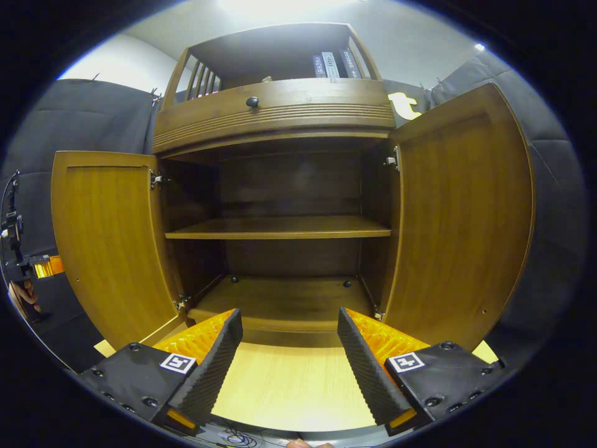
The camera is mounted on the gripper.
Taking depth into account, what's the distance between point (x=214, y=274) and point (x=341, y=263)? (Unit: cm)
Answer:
About 48.8 centimetres
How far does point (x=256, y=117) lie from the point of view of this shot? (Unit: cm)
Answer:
About 33.5 centimetres
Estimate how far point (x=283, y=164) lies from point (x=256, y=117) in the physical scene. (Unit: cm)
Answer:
About 33.9 centimetres
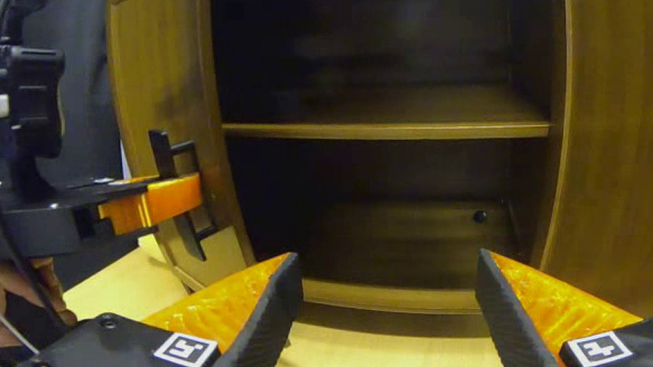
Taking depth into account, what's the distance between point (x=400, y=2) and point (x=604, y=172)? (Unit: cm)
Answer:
About 50.4 centimetres
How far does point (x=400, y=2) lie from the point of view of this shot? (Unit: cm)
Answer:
About 54.2 centimetres
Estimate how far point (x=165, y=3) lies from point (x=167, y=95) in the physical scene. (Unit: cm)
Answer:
About 9.9 centimetres
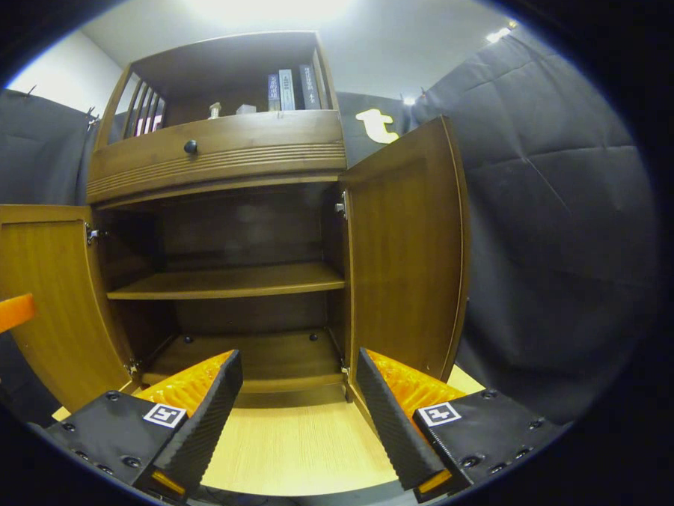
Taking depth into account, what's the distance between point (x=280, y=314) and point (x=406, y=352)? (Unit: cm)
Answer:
About 60.7 centimetres
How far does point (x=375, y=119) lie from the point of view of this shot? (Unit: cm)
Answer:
About 106.5 centimetres
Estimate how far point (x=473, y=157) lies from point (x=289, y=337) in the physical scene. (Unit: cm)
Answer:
About 103.5 centimetres
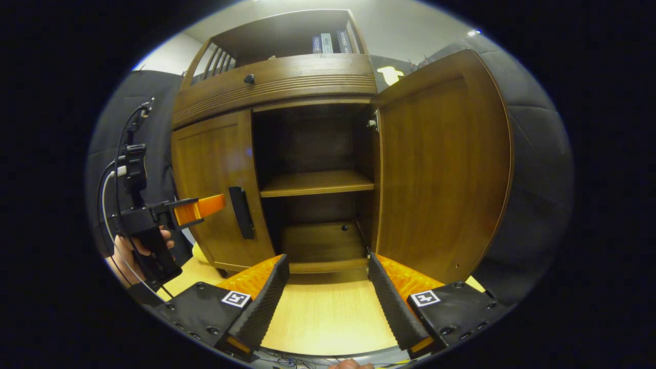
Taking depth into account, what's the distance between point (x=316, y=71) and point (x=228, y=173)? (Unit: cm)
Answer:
About 32.8 centimetres
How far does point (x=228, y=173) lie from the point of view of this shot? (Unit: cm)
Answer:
About 32.5 centimetres
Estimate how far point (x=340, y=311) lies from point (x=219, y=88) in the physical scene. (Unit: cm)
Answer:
About 75.0 centimetres
